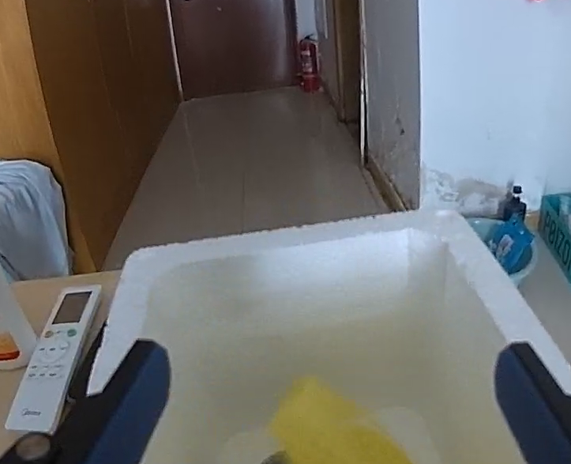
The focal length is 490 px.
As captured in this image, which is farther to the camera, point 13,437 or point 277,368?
point 13,437

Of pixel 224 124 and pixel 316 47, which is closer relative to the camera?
pixel 224 124

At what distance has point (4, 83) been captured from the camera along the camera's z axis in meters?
1.443

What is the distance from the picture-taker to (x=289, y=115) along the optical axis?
10.916ft

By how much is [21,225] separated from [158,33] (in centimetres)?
236.0

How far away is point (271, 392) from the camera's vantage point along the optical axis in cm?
27.6

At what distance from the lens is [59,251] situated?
1.599 meters

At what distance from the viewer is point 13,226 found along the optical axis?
1.362 metres

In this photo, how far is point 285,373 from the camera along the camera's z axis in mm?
270

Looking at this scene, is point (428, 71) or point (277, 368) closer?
point (277, 368)

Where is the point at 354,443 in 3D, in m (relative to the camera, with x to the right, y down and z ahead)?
(0.030, 0.097, 0.205)

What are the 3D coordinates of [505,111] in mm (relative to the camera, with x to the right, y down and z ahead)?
(750, -413, 1509)

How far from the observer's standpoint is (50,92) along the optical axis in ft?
5.055

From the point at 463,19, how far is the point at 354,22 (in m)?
1.429

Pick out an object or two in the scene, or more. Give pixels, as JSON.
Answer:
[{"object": "yellow net", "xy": [354, 458]}]

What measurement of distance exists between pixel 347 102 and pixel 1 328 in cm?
276.1

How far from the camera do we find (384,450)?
0.203 meters

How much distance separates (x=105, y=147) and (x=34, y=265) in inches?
32.55
